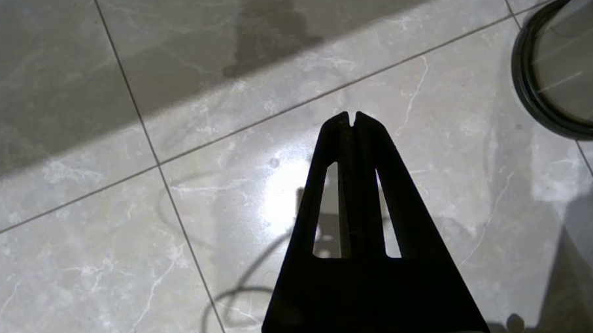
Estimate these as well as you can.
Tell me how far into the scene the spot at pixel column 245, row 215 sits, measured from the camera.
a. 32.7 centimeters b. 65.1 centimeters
b. 65.1 centimeters
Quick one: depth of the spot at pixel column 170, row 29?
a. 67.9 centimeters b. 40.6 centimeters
a. 67.9 centimeters
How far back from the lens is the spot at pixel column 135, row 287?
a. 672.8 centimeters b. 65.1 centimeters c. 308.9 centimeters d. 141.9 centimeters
b. 65.1 centimeters
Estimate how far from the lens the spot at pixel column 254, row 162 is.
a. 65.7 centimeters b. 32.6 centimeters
a. 65.7 centimeters
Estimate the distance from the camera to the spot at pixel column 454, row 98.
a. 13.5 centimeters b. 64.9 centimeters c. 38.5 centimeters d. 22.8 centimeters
b. 64.9 centimeters
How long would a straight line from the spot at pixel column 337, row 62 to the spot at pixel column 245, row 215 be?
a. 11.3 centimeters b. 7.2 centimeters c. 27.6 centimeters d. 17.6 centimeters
c. 27.6 centimeters
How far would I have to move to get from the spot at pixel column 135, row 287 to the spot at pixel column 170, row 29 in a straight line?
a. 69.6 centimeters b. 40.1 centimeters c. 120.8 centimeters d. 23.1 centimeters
b. 40.1 centimeters
